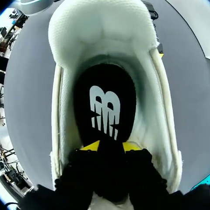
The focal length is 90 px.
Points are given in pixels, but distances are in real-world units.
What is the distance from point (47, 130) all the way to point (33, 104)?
0.230 ft

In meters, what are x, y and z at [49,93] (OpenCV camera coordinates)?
(-0.103, -0.022, 0.147)

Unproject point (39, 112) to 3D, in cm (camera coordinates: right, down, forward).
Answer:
(-13.7, 1.4, 15.4)

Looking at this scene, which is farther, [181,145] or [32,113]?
[32,113]

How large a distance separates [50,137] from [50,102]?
0.069 meters

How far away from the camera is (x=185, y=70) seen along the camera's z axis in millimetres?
106

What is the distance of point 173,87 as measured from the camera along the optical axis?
0.113 m

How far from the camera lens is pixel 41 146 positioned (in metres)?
0.159

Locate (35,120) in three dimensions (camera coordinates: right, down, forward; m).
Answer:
(-0.151, 0.031, 0.157)

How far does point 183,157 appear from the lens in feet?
0.359

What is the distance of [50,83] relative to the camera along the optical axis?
14.6 centimetres

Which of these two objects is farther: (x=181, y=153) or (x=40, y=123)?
(x=40, y=123)

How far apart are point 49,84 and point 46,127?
83mm

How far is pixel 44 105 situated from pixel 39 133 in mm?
67

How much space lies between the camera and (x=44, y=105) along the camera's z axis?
15.0 centimetres

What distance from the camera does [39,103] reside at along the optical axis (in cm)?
15.3

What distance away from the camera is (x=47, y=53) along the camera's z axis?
147mm

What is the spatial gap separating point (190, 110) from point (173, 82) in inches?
2.40

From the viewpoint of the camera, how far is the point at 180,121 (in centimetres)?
11.2

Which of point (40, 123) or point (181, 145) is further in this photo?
point (40, 123)

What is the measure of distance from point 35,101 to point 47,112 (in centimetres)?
4.7
